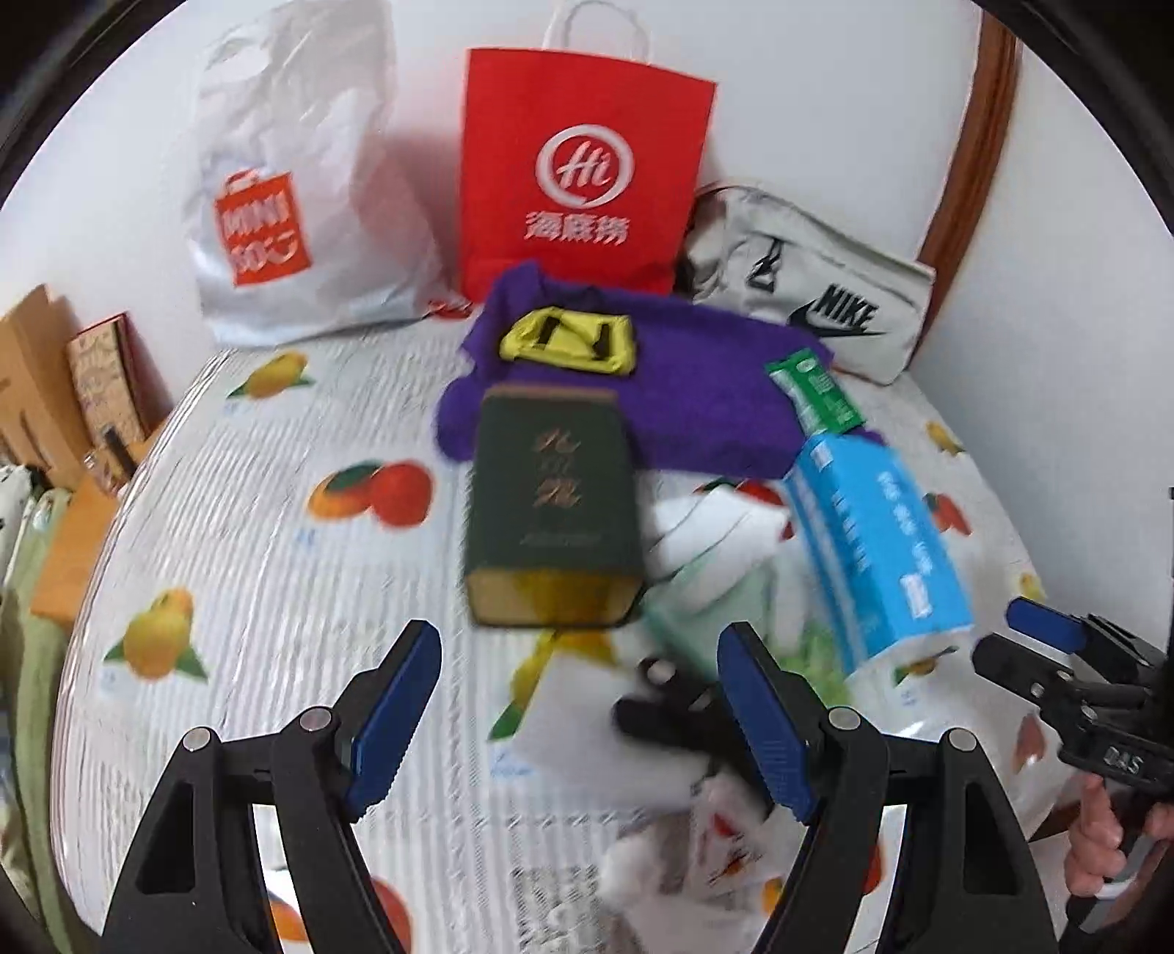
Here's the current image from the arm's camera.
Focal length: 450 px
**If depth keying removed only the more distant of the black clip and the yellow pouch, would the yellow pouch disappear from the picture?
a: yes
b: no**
a: yes

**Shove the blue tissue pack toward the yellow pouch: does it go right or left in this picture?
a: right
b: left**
b: left

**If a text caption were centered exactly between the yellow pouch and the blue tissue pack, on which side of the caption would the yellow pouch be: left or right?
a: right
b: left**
b: left

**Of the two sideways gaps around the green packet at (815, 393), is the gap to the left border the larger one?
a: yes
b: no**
a: yes

